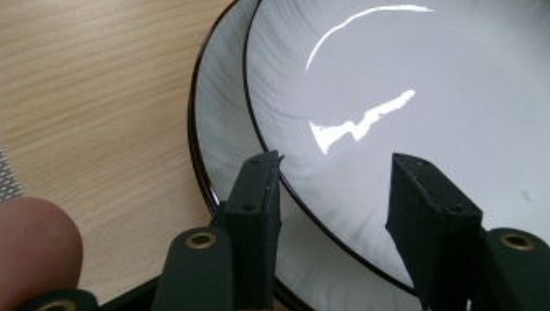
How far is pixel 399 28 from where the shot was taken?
0.615 ft

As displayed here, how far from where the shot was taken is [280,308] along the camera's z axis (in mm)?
130

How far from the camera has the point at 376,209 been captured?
0.140 meters

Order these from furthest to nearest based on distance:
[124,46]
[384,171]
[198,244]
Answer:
[124,46] > [384,171] > [198,244]

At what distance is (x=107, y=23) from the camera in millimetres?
183

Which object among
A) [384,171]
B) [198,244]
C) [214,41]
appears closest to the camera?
[198,244]

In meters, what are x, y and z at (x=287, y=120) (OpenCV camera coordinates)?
(0.006, -0.015, 0.152)

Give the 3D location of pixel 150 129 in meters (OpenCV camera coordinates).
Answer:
(-0.053, -0.011, 0.158)

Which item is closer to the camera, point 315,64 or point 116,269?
point 116,269

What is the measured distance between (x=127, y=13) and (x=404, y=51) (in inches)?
5.66

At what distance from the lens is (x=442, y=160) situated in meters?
0.167

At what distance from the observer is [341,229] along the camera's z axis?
0.413 feet

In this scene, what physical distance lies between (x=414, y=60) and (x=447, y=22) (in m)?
0.034

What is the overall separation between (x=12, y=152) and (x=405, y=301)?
0.487ft

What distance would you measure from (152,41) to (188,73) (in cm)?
2.5

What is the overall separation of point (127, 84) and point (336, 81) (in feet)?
0.315

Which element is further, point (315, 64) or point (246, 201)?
point (315, 64)

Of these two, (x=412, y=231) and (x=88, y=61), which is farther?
(x=88, y=61)

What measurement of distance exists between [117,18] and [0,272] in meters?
0.160

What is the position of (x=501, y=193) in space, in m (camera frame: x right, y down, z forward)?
(0.109, 0.018, 0.163)

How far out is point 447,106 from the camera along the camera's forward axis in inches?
7.06

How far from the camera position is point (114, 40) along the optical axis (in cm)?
17.9

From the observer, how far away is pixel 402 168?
88 millimetres
